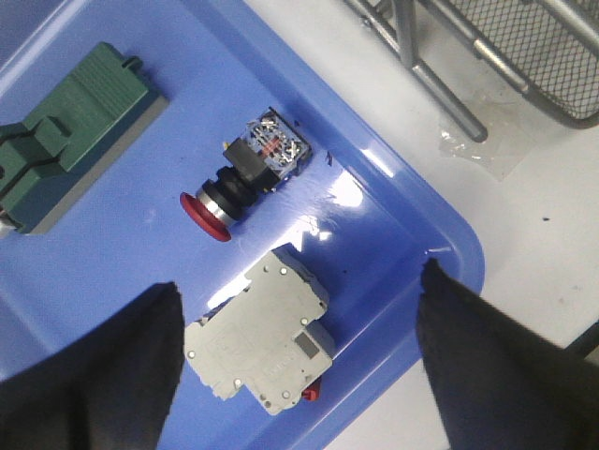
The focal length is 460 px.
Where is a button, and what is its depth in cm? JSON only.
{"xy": [245, 179], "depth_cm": 25.4}
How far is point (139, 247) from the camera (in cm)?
29.7
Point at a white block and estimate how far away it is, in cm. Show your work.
Location: (263, 342)
Edge pixels: (230, 299), (309, 384)
Size in the image = √((309 - 230)² + (384 - 299)²) = 116 px
Actual size ≈ 6.1 cm
Distance = focal length · actual size / size in the image = 460 · 6.1 / 116 = 24.2 cm
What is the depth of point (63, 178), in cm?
27.0
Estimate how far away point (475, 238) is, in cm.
24.1
